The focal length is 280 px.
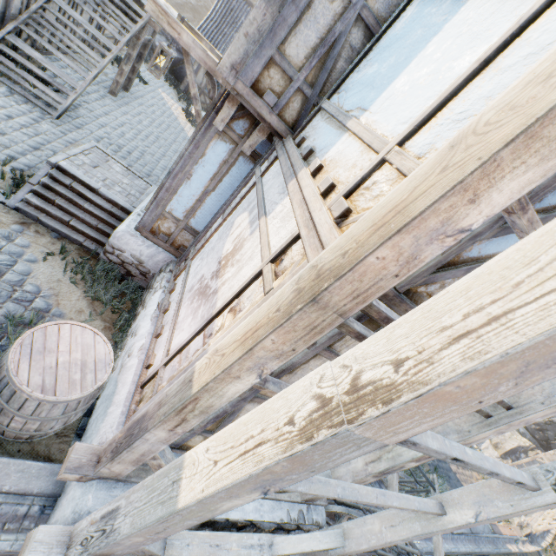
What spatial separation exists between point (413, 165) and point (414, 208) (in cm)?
54

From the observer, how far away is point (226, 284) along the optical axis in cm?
290

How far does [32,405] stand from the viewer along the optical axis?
2.64m

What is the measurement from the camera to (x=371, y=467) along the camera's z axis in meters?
3.40

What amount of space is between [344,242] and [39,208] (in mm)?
5950

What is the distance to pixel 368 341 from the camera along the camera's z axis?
1007 millimetres

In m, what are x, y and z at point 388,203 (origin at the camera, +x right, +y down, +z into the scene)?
(0.51, -0.34, 1.27)

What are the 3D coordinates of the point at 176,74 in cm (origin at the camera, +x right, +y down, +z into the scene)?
(-640, -1288, 1758)

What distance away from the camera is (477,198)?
3.55ft

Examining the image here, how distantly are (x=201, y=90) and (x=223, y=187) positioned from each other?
1598 centimetres

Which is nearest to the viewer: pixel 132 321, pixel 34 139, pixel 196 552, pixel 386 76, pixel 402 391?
pixel 402 391

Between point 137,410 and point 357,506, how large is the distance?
12.6ft

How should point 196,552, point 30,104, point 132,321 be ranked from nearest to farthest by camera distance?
point 196,552 → point 132,321 → point 30,104

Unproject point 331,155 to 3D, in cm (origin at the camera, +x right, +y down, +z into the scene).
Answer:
(48, -110, 248)

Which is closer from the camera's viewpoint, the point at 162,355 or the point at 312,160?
the point at 312,160

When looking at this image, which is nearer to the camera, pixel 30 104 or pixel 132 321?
pixel 132 321

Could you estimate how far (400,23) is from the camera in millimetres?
2723

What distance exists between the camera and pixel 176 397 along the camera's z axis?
2.00m

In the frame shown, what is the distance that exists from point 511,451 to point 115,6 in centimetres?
3958

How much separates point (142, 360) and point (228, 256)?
72.1 inches

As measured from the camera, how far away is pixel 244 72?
3.26 metres

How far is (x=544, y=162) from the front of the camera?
1.01 meters

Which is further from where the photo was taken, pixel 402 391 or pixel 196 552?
pixel 196 552
